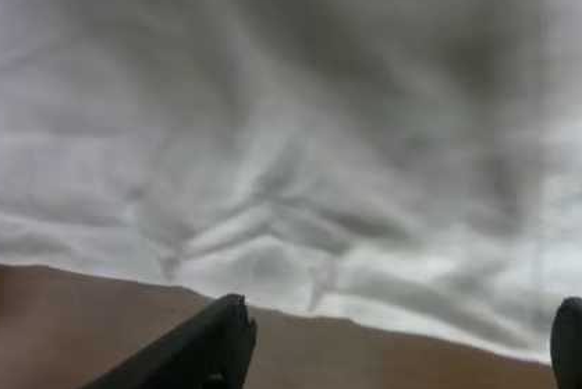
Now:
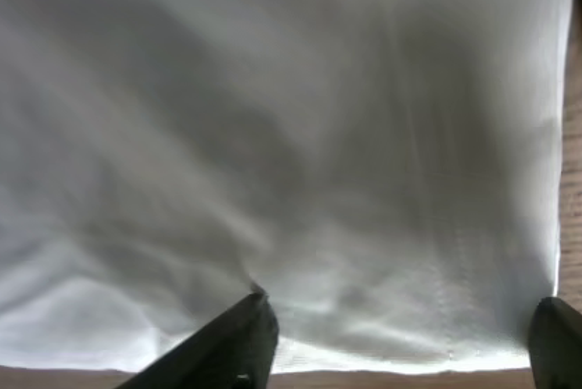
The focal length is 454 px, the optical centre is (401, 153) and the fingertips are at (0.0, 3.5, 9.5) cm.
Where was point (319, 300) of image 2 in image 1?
[441, 282]
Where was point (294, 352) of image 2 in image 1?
[410, 320]
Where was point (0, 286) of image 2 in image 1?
[213, 233]
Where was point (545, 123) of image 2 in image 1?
out of view
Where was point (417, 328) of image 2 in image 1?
[513, 318]
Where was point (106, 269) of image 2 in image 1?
[289, 232]
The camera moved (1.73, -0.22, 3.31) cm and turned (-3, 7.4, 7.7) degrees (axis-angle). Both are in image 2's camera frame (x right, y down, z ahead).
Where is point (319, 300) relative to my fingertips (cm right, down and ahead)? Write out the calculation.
In image 1: (441, 282)
Lens distortion: small
Corrected for the turn = (441, 282) rotated by (3, -7.4, -7.7) degrees = (397, 254)
Shift in x = 397 - 319 = 78 px
Pixels from centre = 397 - 401 = -4 px
Depth = (focal length × move right - pixels from centre × move ahead) / shift = (454 × 1.73 - (-4) × 3.31) / 78 = (785.42 - (-13.24)) / 78 = 798.66 / 78 = 10.2 cm
Right of the camera = (x - centre x) × depth / focal length = (319 - 401) × 10.2 / 454 = -1.8 cm
Down from the camera = (y - centre y) × depth / focal length = (300 - 153) × 10.2 / 454 = 3.3 cm
From the fingertips = (right, down, depth) - fingertips = (-1.8, 3.3, 10.2) - (0.0, 3.5, 9.5) = (-1.8, -0.2, 0.7) cm
Is that point where the fingertips would close? maybe
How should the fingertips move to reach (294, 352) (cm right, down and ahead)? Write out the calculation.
In image 1: (410, 320)
Lens distortion: small
Corrected for the turn = (410, 320) rotated by (3, -7.4, -7.7) degrees = (372, 295)
Shift in x = 372 - 294 = 78 px
Pixels from centre = 372 - 401 = -29 px
Depth = (focal length × move right - pixels from centre × move ahead) / shift = (454 × 1.73 - (-29) × 3.31) / 78 = (785.42 - (-95.99)) / 78 = 881.41 / 78 = 11.3 cm
Right of the camera = (x - centre x) × depth / focal length = (294 - 401) × 11.3 / 454 = -2.7 cm
Down from the camera = (y - centre y) × depth / focal length = (352 - 153) × 11.3 / 454 = 5.0 cm
From the fingertips = (right, down, depth) - fingertips = (-2.7, 5.0, 11.3) - (0.0, 3.5, 9.5) = (-2.7, 1.5, 1.8) cm
Is that point where the fingertips would close? no
